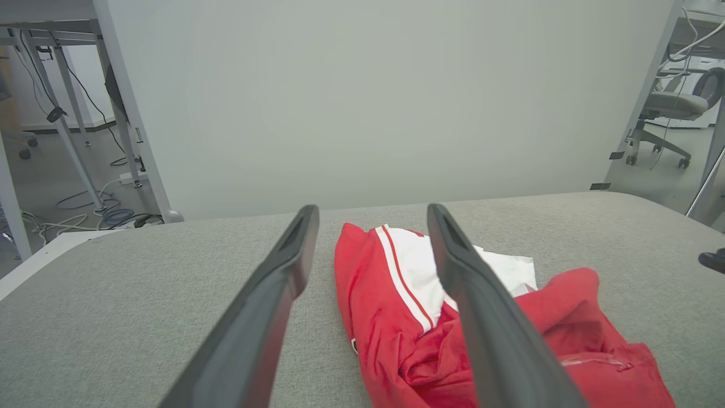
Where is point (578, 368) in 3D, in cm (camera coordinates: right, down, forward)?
(15.2, 12.3, 18.4)

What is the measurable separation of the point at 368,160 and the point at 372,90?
0.536ft

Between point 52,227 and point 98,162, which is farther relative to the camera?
point 98,162

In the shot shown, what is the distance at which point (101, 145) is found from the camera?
2.12 meters

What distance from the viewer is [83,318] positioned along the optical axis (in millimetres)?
266

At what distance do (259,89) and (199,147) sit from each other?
7.96 inches

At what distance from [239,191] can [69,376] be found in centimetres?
51.0

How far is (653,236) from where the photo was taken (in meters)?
0.40

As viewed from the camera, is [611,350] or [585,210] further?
[585,210]

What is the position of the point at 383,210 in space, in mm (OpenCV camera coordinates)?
(40, 28, 478)

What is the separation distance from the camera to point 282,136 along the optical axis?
0.64 m

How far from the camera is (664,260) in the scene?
347mm

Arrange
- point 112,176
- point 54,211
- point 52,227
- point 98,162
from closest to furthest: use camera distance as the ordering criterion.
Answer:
point 52,227 → point 54,211 → point 112,176 → point 98,162

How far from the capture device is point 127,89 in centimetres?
56.4

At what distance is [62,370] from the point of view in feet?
0.71

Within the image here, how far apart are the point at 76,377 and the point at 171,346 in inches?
2.97

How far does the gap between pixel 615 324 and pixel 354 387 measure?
262mm

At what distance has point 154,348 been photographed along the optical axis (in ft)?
0.78

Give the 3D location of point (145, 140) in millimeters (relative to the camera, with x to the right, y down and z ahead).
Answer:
(-491, -122, 617)

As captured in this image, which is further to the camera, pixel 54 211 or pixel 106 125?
pixel 106 125

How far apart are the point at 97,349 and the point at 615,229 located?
66.9cm

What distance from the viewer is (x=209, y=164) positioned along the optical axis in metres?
0.66

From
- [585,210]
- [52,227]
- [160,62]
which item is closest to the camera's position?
[585,210]
